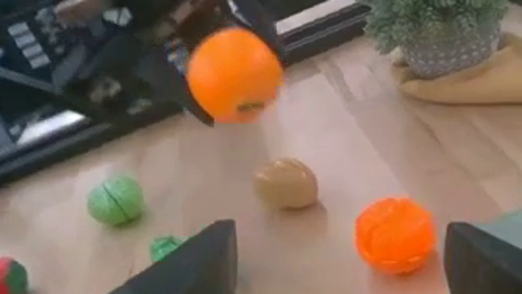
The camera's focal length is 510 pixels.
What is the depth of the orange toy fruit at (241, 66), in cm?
29.2
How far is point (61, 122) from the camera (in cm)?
72.6
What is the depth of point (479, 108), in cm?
45.5
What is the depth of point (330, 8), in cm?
77.6
